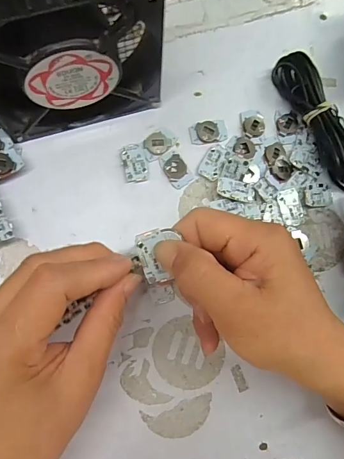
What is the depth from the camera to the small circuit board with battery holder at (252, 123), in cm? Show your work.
Opposite edges: (251, 111), (251, 139)
Real size across the line of sight ≈ 2.3 cm
Size in the image = 139 - 111 = 28 px
Focal length ≈ 370 px
Distance from the camera = focal length * real size / size in the image = 370 * 2.3 / 28 = 30.4 cm
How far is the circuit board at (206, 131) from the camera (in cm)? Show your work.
Opposite edges: (189, 134), (226, 130)
Real size across the line of sight ≈ 3.1 cm
Size in the image = sqrt((226 - 189)^2 + (134 - 130)^2) = 37 px
Distance from the camera = focal length * real size / size in the image = 370 * 3.1 / 37 = 31.0 cm
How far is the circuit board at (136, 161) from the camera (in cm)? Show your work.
Opposite edges: (134, 144), (134, 183)
Real size across the line of sight ≈ 3.1 cm
Size in the image = 183 - 144 = 39 px
Distance from the camera = focal length * real size / size in the image = 370 * 3.1 / 39 = 29.4 cm
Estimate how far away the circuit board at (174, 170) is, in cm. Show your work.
Opposite edges: (165, 154), (185, 186)
Real size across the line of sight ≈ 3.0 cm
Size in the image = sqrt((185 - 165)^2 + (186 - 154)^2) = 38 px
Distance from the camera = focal length * real size / size in the image = 370 * 3.0 / 38 = 29.2 cm
